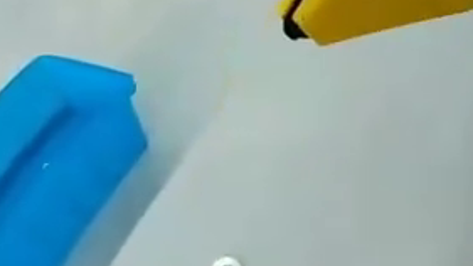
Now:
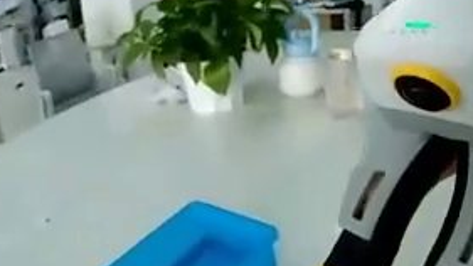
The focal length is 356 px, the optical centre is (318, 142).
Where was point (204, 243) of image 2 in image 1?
[61, 113]
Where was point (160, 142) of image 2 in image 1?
[52, 0]
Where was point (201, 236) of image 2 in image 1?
[56, 104]
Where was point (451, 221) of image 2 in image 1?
moved
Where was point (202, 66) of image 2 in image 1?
out of view
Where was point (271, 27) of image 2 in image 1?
out of view
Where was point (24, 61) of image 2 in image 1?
out of view
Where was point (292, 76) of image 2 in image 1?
out of view
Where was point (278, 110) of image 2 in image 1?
out of view
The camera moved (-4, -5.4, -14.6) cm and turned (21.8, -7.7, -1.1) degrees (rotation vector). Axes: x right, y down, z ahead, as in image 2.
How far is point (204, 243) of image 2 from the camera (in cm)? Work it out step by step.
In image 1: (61, 113)
Lens distortion: too large to triangulate
Depth by eye ≈ 40.1 cm
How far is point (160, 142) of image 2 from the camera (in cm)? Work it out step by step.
In image 1: (52, 0)
Lens distortion: too large to triangulate
Depth by eye ≈ 67.2 cm
